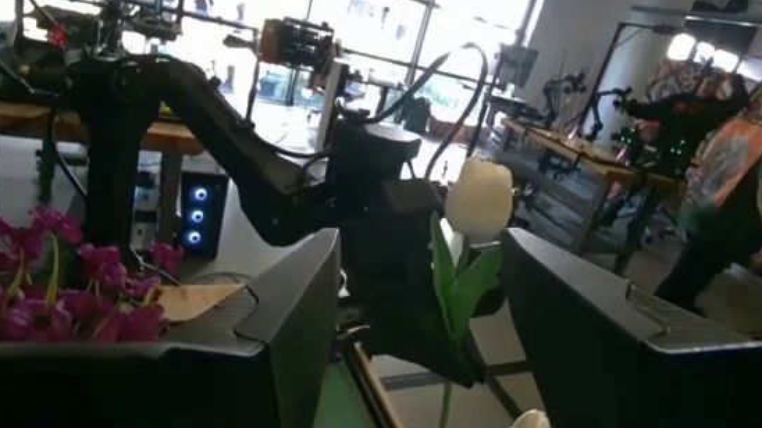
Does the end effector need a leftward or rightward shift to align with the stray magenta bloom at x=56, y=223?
left

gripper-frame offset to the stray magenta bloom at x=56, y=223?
left by 24.9 cm / down by 8.9 cm / forward by 19.0 cm

